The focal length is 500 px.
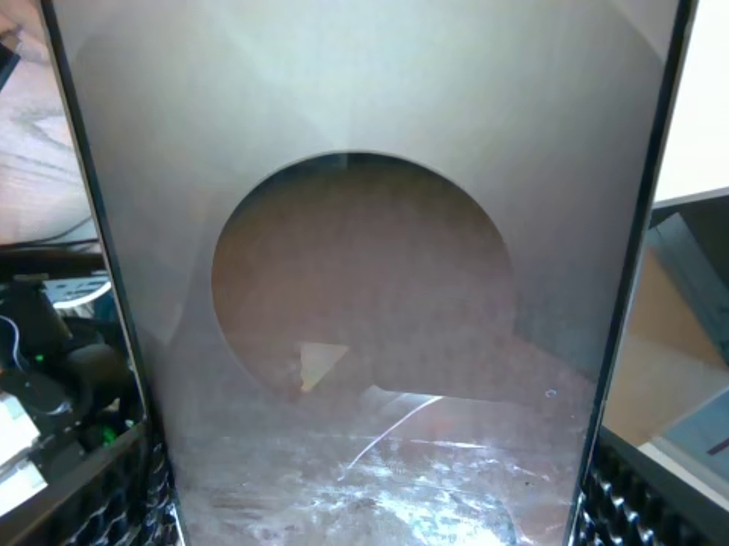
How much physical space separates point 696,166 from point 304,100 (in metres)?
0.841

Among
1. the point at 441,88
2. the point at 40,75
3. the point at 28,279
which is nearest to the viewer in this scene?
the point at 441,88

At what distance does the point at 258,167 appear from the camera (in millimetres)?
76

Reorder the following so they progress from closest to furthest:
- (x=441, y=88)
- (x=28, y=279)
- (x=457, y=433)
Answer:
(x=441, y=88), (x=457, y=433), (x=28, y=279)

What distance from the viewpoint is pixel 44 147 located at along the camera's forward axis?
35.2cm

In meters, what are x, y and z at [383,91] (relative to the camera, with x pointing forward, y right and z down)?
(0.071, 0.003, -0.026)

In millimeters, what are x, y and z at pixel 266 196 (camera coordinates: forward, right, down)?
(78, -15, -12)

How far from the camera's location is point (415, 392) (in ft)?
0.288

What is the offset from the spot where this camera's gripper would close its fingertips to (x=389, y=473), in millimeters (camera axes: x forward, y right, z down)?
(-1, 2, 5)

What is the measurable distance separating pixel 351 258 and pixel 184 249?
2.8 centimetres

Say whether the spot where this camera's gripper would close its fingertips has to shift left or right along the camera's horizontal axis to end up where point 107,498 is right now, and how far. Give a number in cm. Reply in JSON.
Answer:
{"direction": "left", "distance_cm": 4.4}

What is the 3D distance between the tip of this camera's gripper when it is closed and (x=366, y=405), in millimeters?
12

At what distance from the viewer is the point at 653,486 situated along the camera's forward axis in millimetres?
73

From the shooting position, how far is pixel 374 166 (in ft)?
0.245

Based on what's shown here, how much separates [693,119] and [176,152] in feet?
2.606

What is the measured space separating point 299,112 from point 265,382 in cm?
4.7

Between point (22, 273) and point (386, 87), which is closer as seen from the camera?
point (386, 87)

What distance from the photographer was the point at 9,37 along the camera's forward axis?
0.826 ft

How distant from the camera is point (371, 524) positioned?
9.9cm

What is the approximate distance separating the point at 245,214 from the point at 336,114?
0.84 inches

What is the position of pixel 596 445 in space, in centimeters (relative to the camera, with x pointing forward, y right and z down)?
(8.8, 4.3, 3.2)

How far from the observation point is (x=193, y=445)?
9.7cm

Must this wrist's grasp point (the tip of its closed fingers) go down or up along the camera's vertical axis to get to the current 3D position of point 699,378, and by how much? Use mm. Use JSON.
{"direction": "down", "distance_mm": 180}

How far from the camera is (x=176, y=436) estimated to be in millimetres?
96

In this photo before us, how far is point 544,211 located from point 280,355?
50mm

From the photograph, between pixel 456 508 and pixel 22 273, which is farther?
pixel 22 273

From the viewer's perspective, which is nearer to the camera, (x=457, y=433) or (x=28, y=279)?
(x=457, y=433)
